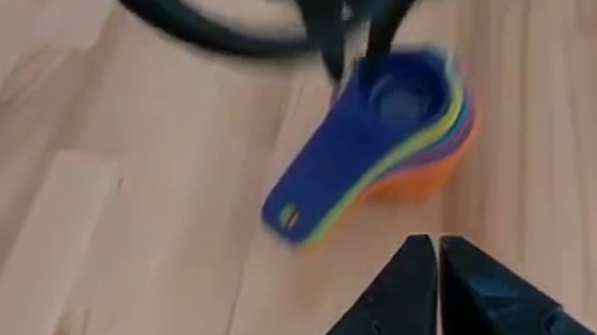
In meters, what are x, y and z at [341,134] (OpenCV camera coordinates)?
(0.023, -0.017, 0.310)

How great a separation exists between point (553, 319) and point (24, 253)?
1.148 ft

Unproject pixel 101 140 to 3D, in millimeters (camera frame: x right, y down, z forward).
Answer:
(-122, -18, 399)

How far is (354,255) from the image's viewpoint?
0.353m

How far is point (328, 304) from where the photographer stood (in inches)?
13.39

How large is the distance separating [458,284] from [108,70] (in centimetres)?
38.1

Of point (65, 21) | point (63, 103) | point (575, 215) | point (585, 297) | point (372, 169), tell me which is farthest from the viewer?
point (65, 21)

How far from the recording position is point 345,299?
341mm

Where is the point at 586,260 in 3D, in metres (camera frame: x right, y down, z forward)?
(0.175, 0.057, 0.342)

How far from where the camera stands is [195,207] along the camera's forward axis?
37.3 centimetres

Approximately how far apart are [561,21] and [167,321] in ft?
1.137

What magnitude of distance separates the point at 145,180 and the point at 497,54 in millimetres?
256

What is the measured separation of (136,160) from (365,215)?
5.79 inches

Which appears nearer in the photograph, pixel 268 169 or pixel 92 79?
pixel 268 169

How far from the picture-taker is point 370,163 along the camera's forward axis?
0.301 metres

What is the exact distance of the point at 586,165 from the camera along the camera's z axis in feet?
1.220

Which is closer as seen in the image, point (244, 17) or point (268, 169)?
point (268, 169)

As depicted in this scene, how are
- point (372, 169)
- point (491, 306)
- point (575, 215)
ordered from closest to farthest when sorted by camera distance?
point (491, 306) < point (372, 169) < point (575, 215)

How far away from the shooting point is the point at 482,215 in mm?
360

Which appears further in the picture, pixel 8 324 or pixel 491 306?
pixel 8 324

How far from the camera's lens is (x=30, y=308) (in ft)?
1.148

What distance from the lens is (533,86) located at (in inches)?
15.90

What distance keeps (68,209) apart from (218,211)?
8.8cm
